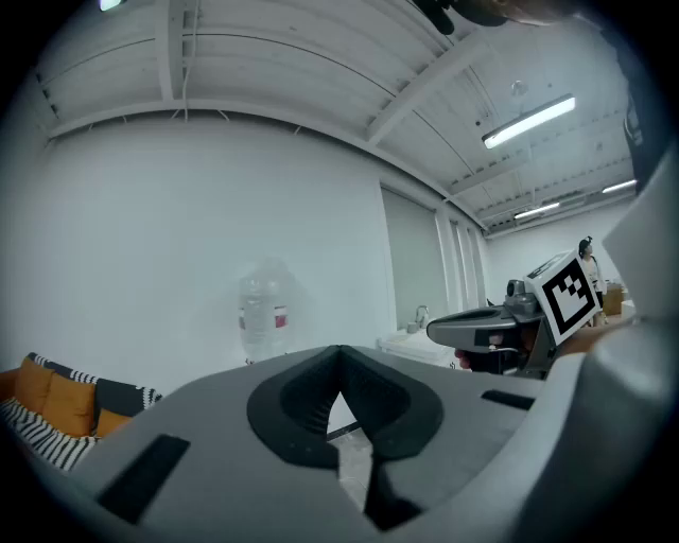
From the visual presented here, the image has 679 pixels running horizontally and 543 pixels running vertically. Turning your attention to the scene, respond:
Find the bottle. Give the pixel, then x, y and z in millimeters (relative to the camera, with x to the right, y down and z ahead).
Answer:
[262, 311], at (-351, 197, 684)

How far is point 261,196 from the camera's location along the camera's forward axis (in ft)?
3.40

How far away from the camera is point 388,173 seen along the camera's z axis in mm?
1872

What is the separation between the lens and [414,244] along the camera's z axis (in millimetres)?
2067

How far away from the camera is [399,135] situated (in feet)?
5.02

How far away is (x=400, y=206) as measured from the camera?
2.11 m

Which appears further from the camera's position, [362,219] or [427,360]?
[362,219]

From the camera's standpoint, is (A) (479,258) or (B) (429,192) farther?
(A) (479,258)

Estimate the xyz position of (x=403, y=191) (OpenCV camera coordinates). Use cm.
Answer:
(98.0, -117.0, 217.9)

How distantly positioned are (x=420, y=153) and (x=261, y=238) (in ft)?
7.55

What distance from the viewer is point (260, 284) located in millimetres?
713

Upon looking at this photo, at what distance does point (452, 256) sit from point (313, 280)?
2.49 m

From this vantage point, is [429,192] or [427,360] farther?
[429,192]

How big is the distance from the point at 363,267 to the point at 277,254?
0.70 m

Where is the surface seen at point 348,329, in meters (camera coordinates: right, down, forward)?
(0.074, 0.459, 1.163)

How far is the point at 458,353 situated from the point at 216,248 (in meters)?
1.16

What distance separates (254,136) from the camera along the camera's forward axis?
107.8 cm

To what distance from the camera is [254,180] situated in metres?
1.03
